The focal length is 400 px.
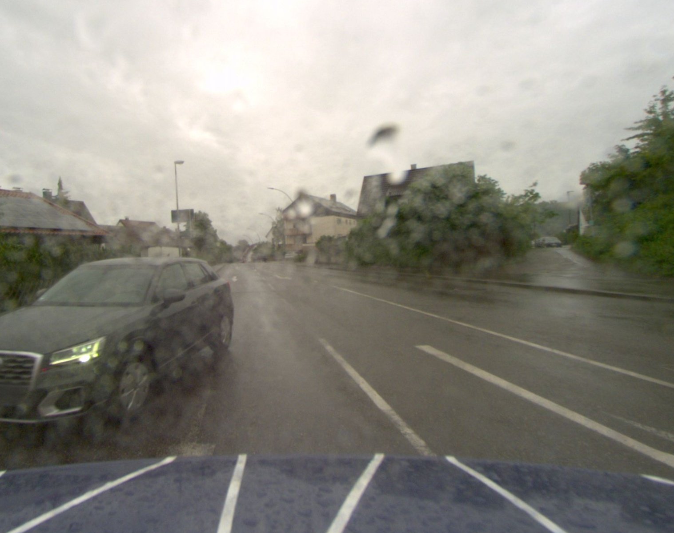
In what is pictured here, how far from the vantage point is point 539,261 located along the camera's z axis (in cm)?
2389

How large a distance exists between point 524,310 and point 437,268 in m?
12.6

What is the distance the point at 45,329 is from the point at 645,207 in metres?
25.0

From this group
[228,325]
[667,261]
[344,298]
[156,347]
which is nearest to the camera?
[156,347]

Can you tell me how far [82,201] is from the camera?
158 feet

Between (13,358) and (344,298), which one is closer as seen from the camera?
(13,358)

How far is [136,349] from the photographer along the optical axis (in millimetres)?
3436

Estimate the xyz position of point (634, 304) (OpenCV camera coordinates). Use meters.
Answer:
(6.95, 0.90, 11.94)

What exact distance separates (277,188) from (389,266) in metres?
29.4

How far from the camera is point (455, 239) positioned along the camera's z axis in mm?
23039

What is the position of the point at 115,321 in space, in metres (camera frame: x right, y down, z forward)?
(-2.25, 0.57, 3.73)

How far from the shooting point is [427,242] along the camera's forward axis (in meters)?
23.8

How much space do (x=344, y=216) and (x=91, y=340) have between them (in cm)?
7052

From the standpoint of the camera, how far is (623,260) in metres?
18.2

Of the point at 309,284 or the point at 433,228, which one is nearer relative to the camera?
the point at 309,284

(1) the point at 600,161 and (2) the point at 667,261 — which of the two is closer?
(2) the point at 667,261

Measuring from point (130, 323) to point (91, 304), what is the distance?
175cm

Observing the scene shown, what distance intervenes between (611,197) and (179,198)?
26.0 m

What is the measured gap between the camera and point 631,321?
9715 millimetres

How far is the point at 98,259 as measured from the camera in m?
11.3

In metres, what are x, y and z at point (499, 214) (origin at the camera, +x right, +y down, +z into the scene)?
(7.64, -2.66, 22.52)

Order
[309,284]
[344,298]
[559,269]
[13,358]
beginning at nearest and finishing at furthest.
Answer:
[13,358], [344,298], [309,284], [559,269]

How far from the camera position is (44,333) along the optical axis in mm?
3334
